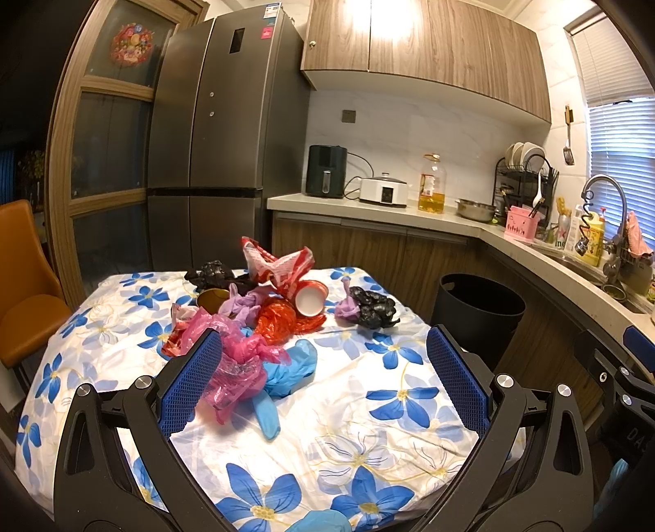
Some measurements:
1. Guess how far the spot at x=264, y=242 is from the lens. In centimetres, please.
113.3
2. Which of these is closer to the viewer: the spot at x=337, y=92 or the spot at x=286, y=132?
spot at x=286, y=132
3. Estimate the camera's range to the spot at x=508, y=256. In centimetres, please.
71.6
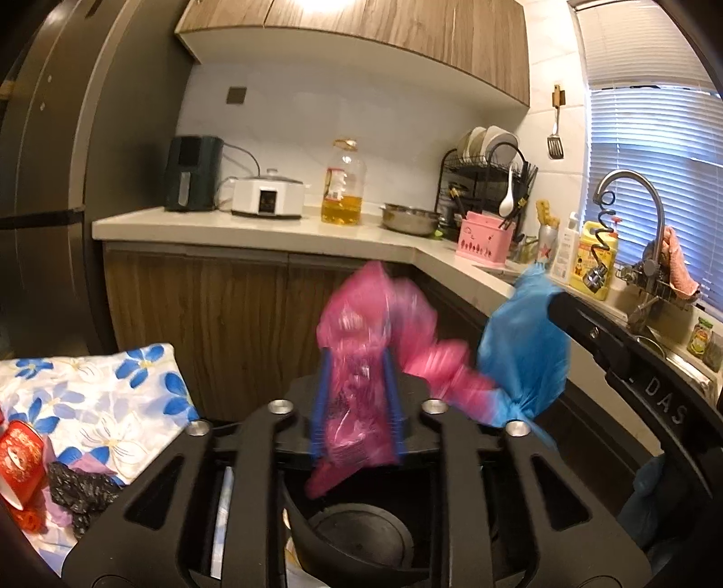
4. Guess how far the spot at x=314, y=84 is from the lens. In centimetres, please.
100.1
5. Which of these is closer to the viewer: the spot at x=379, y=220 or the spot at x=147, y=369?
spot at x=147, y=369
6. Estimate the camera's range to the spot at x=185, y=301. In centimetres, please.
67.2
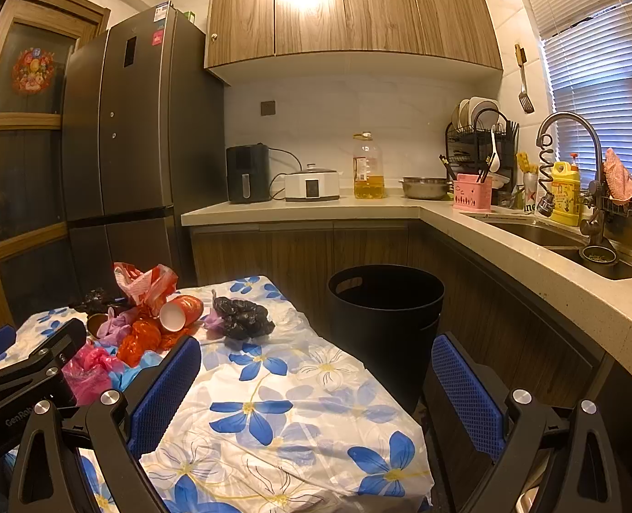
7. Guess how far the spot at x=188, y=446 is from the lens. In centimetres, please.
25.5
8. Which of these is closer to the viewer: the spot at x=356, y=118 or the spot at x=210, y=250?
spot at x=210, y=250
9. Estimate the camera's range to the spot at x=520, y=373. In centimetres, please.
37.7
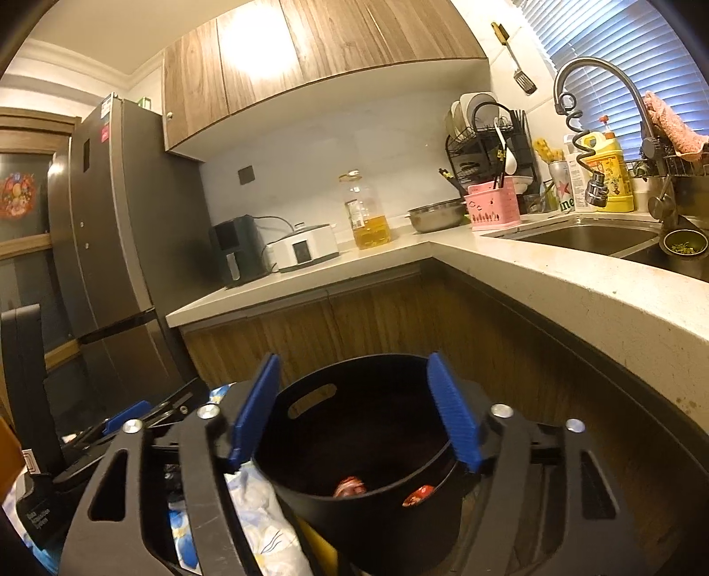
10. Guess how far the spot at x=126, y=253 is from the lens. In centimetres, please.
71.7
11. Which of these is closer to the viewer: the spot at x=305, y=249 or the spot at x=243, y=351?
spot at x=243, y=351
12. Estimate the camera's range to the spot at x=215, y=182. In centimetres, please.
130.8
